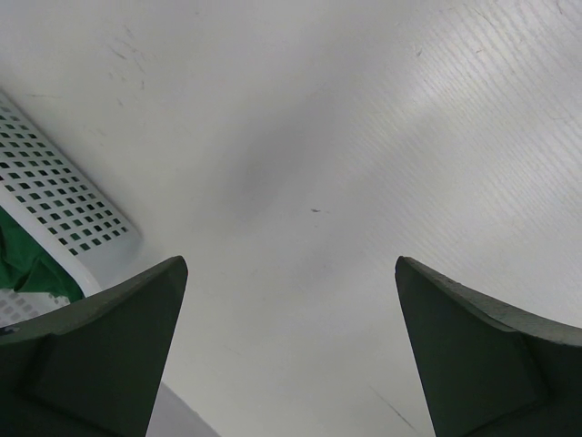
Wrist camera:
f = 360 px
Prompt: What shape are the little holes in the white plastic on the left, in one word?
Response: Rectangular

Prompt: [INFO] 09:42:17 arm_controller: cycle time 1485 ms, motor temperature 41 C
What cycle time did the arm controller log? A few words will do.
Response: 1485 ms

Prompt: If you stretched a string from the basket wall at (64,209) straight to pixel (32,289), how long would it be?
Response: 90 millimeters

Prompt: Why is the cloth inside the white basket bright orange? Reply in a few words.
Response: It's actually green, not orange.

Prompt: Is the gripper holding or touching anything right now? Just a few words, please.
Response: No, nothing between its fingers

